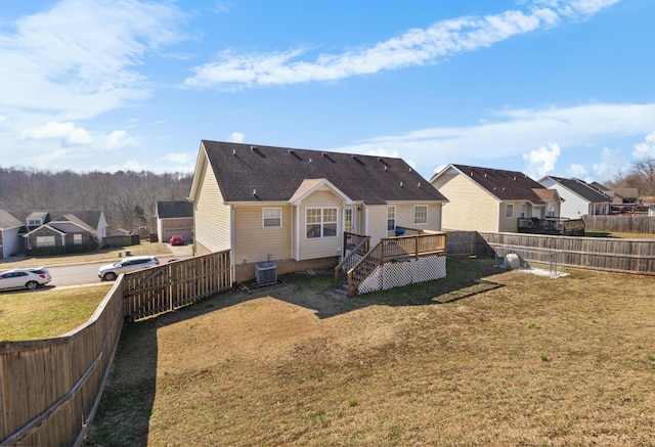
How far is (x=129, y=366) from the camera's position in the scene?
8305 mm

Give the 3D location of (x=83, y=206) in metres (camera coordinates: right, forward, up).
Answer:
(-54.24, 74.88, 3.87)

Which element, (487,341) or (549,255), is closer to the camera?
(487,341)

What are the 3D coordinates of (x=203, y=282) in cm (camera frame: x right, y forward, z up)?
(-509, 1379, -243)

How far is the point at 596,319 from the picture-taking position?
33.0 ft

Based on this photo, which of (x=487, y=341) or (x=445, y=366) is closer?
(x=445, y=366)

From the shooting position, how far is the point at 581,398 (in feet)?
18.4

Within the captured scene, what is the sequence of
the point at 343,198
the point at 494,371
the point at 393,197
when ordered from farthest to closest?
the point at 393,197 → the point at 343,198 → the point at 494,371

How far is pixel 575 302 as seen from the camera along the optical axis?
1202cm

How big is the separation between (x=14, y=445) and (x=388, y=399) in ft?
16.7

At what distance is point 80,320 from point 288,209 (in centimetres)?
944

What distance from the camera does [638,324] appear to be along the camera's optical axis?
940cm

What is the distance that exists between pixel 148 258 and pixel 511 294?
2148 cm

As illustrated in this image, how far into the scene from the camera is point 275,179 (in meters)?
17.9

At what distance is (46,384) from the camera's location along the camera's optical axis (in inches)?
172

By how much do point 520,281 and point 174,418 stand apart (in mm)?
14912

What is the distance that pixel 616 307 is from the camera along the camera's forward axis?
11281 mm

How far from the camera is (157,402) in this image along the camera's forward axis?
6.54 m

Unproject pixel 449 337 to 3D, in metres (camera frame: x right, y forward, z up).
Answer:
(3.30, 9.10, -3.07)

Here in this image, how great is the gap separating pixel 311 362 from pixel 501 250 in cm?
1616

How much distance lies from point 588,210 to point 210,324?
161ft

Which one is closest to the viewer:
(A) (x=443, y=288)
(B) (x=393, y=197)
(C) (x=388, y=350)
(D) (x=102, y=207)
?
(C) (x=388, y=350)

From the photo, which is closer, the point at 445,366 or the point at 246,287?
the point at 445,366
